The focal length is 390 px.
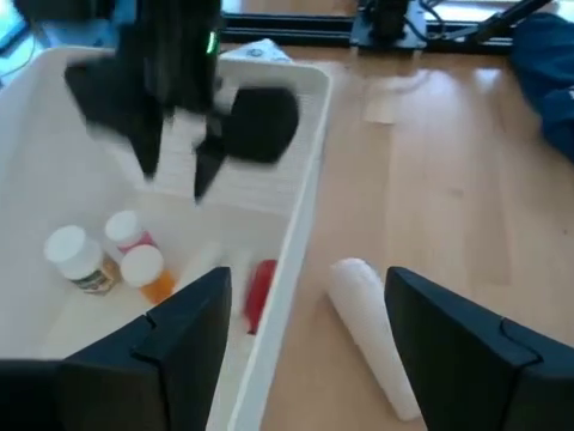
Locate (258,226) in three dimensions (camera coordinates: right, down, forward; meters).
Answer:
(-0.038, 0.015, 0.509)

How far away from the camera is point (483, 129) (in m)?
0.60

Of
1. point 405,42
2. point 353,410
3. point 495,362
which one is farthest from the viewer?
point 405,42

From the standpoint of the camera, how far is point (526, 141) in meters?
0.58

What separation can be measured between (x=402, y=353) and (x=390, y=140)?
53.3 cm

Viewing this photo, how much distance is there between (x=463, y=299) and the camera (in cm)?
8.3

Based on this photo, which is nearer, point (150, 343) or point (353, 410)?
point (150, 343)

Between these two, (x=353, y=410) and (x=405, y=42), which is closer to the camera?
(x=353, y=410)

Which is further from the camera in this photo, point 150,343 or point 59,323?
point 59,323

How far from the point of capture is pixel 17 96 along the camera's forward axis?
34.1 cm

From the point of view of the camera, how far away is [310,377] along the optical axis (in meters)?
0.40

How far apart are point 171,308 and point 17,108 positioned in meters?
0.37

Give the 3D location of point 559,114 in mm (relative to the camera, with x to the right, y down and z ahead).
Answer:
(361, -134, 537)

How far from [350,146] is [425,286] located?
0.52 metres

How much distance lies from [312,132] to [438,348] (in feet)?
1.10

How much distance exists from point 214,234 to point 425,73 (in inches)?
18.17

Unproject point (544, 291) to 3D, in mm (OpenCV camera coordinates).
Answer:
(287, 85, 447)

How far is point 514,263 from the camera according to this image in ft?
1.54

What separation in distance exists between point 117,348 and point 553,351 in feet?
0.23

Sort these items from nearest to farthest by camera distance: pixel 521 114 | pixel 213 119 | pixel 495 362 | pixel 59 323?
pixel 495 362 → pixel 213 119 → pixel 59 323 → pixel 521 114

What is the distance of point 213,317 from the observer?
0.09m

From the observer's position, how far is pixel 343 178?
1.819 feet

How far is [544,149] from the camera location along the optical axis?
57.0cm
